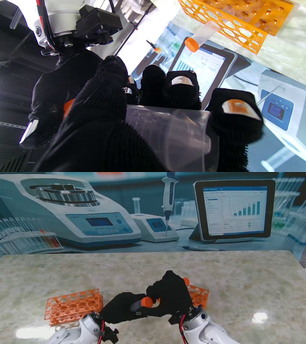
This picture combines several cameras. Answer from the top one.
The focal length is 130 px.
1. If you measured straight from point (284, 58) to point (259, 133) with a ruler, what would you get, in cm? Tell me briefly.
Point (259, 133) lies at a distance from point (284, 58) of about 38.2 centimeters.
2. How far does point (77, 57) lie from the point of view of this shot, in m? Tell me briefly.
Relative to the camera, point (77, 57) sits at a depth of 0.175 meters.
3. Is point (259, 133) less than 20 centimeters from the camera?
yes
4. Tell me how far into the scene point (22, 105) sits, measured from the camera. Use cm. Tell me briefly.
In camera coordinates, point (22, 105) has a depth of 300.3 centimeters.
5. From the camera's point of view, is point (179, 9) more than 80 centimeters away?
no
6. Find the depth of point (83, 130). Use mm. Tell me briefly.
The depth of point (83, 130) is 54 millimeters.
